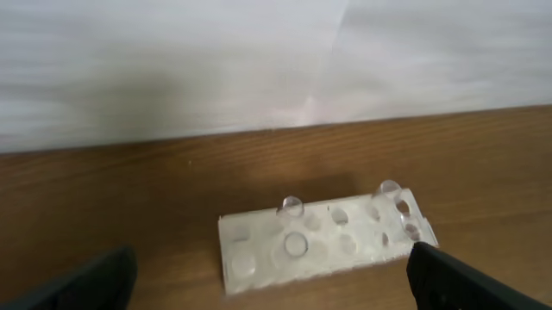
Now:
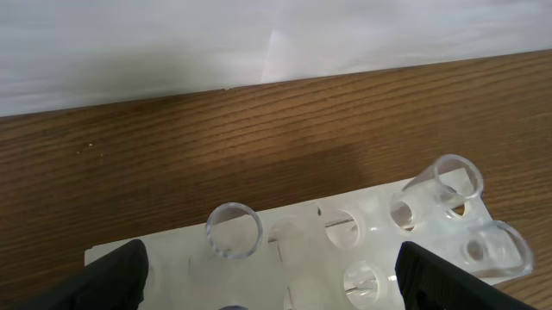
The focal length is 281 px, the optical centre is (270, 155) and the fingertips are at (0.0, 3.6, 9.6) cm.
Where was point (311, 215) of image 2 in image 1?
[324, 210]
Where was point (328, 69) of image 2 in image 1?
[341, 118]
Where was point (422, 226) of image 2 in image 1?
[383, 220]
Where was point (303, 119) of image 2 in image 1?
[323, 152]
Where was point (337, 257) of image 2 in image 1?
[337, 233]
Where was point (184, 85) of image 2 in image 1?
[245, 127]
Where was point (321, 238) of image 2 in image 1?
[330, 222]
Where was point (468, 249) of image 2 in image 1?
[406, 228]
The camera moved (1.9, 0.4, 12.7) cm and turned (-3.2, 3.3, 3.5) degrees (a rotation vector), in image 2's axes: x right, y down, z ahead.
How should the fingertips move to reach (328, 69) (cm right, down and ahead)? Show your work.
Same point in image 1: (341, 118)
Lens distortion: small
Corrected for the turn = (341, 118) rotated by (3.2, -3.3, -3.5) degrees = (322, 99)
Shift in y = 99 - 69 = 30 px
Pixels from centre = 99 - 155 = -56 px
Depth = (focal length · move down - pixels from centre · move ahead) / shift = (281 · 0.4 - (-56) · 12.7) / 30 = (112.4 - (-711.2)) / 30 = 823.6 / 30 = 27.5 cm
Right of the camera = (x - centre x) · depth / focal length = (328 - 270) · 27.5 / 281 = 5.7 cm
Down from the camera = (y - centre y) · depth / focal length = (69 - 155) · 27.5 / 281 = -8.4 cm
Offset = (right, down, depth) - fingertips = (5.7, -8.4, 27.5) - (0.0, 3.6, 9.6) = (5.7, -12.0, 17.9) cm
If I closed now, would that point be between the fingertips? no
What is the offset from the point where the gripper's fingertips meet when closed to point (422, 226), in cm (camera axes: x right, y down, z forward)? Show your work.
Same point in image 1: (383, 220)
Lens distortion: small
Corrected for the turn = (383, 220) rotated by (3.2, -3.3, -3.5) degrees = (367, 196)
Shift in x = 367 - 422 = -55 px
Pixels from centre = 367 - 270 = 97 px
Depth = (focal length · move right - pixels from centre · move ahead) / shift = (281 · 1.9 - 97 · 12.7) / (-55) = (533.9 - 1231.9) / (-55) = -698 / (-55) = 12.7 cm
Right of the camera ≈ 7.0 cm
Down from the camera ≈ 3.3 cm
Offset = (right, down, depth) - fingertips = (7.0, 3.3, 12.7) - (0.0, 3.6, 9.6) = (7.0, -0.3, 3.1) cm
If I closed now, would that point be between the fingertips? no
